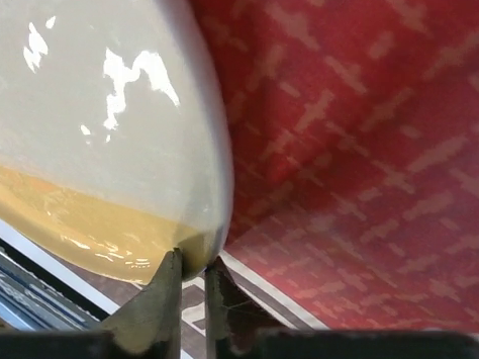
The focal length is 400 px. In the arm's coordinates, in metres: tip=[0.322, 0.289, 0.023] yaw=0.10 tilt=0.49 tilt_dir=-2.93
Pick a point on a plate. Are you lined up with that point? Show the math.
Plate: pixel (56, 92)
Spot straight below the gripper: (192, 254)
Gap right in the picture ≈ -0.052 m
Gap up in the picture ≈ 0.050 m
Picture right, in the arm's axes = (cos(yaw), sin(yaw)) = (cos(0.10), sin(0.10)) = (0.995, 0.100)
Picture up, in the arm's axes = (-sin(yaw), cos(yaw)) = (-0.100, 0.995)
Move = gap right × picture right + gap up × picture up = -0.052 × (0.995, 0.100) + 0.050 × (-0.100, 0.995) = (-0.057, 0.045) m
Goal = tip + move = (0.322, 0.289) + (-0.057, 0.045) = (0.265, 0.334) m
Length of the move = √((-0.057)² + 0.045²) = 0.073 m
Lined up (within 0.02 m)? 0.073 ≥ 0.02, so no
